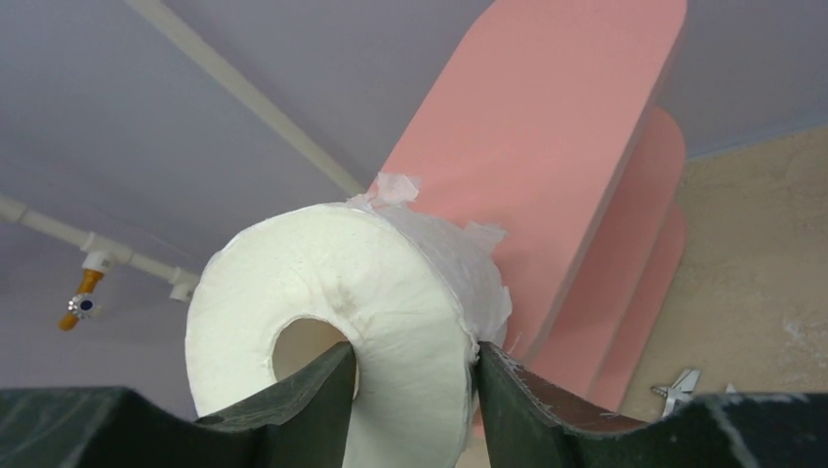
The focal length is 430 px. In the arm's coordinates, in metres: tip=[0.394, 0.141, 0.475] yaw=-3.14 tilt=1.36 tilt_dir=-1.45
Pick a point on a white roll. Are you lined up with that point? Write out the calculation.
White roll: at (360, 272)
Spot straight below the gripper: (414, 343)
Offset right in the picture ≈ -0.001 m
Offset up in the picture ≈ 0.013 m
Picture right, in the arm's axes = (cos(yaw), sin(yaw)) = (cos(-3.14), sin(-3.14)) = (-1.000, -0.002)
Picture up, in the arm's axes = (-sin(yaw), cos(yaw)) = (0.002, -1.000)
Move = offset right × picture right + offset up × picture up = -0.001 × (-1.000, -0.002) + 0.013 × (0.002, -1.000) = (0.001, -0.013) m
Target = tip + move = (0.394, 0.141) + (0.001, -0.013) = (0.395, 0.128) m
Length of the move = √(0.001² + (-0.013)²) = 0.013 m
Lined up (within 0.02 m)? 0.013 < 0.02, so yes
